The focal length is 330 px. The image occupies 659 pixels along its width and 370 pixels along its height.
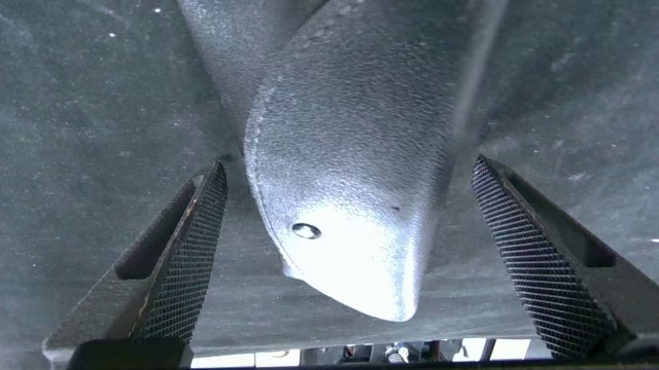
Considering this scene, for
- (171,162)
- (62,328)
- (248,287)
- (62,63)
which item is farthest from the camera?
(248,287)

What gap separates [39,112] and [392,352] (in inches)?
17.02

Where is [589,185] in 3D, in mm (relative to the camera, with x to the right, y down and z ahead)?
(130, 1, 160)

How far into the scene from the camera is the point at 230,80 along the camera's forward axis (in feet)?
0.274

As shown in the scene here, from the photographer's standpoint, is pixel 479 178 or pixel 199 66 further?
pixel 479 178

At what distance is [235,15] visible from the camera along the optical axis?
71 mm

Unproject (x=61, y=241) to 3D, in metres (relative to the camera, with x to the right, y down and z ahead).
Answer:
(-0.117, 0.026, 0.147)

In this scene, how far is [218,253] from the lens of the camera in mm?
168

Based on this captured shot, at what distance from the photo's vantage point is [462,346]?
1.413 ft

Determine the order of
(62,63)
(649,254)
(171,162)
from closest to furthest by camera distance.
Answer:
(62,63) → (171,162) → (649,254)

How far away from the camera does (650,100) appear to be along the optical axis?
0.406 feet

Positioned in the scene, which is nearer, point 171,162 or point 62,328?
point 62,328

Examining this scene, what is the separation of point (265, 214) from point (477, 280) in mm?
182

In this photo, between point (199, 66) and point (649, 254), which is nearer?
point (199, 66)

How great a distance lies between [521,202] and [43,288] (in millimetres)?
230

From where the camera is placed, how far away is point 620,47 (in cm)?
10.5

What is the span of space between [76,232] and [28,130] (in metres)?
0.058

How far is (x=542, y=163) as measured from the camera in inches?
5.66

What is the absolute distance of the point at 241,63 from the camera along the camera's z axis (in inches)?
3.09

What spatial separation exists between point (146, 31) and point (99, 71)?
20 millimetres

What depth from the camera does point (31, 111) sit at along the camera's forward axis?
0.325 ft

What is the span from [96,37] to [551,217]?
0.131 m

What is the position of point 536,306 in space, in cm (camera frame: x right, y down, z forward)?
(5.7, 3.3, 8.8)
